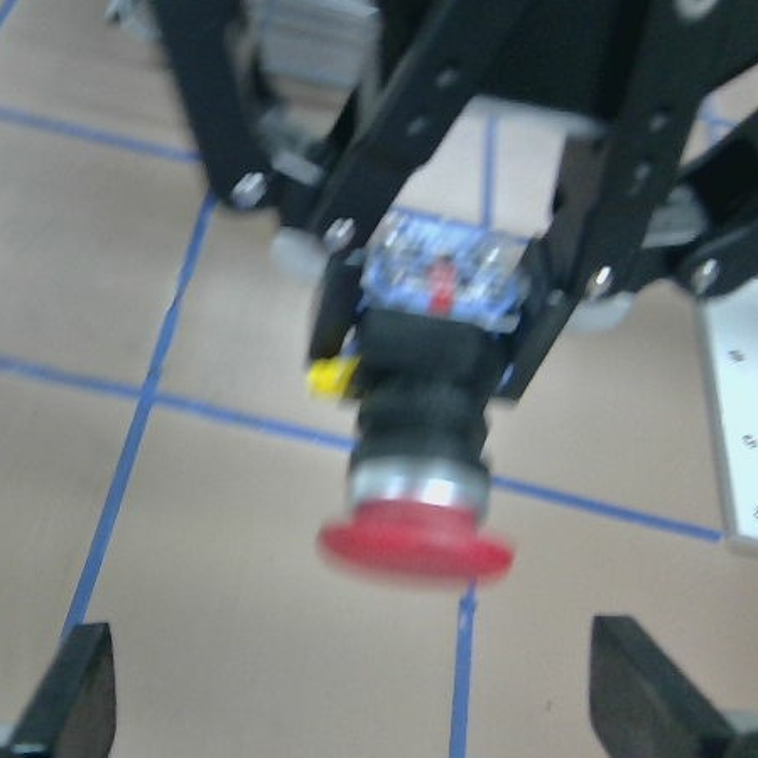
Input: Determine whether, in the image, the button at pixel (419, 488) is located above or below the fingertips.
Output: above
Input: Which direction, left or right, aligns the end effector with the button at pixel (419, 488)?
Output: right
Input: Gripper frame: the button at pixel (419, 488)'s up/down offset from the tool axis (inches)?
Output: 0.9 inches up
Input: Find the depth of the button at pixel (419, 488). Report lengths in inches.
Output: 7.3 inches
